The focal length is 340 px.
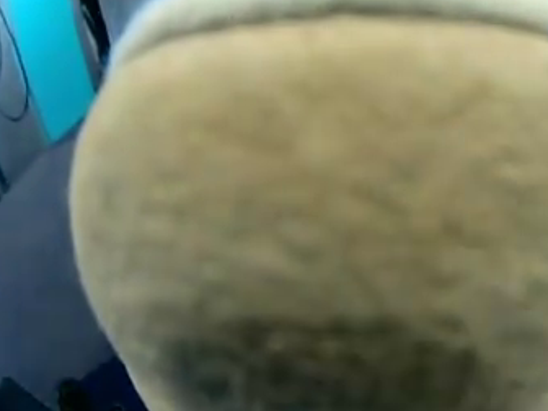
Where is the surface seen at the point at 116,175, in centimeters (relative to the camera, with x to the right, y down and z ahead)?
(-1.8, -0.3, 3.6)

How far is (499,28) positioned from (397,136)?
1.6 centimetres

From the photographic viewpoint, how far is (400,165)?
0.089ft

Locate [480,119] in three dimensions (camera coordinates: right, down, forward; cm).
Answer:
(1.8, -0.7, 2.5)

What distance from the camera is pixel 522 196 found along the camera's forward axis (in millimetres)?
25

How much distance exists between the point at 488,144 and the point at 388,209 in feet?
0.035

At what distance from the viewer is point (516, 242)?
0.084 ft

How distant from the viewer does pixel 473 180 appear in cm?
2.6

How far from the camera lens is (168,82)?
0.033m

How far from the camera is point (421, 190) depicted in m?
0.027

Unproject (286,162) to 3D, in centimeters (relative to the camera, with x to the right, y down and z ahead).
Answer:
(0.1, -0.4, 3.0)

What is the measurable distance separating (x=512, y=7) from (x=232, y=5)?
3.0cm

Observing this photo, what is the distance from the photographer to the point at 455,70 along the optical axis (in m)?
0.025

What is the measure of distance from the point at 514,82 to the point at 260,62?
24mm

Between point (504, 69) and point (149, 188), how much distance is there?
0.121 feet

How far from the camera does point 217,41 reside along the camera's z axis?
3.3 cm

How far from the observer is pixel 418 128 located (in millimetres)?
27
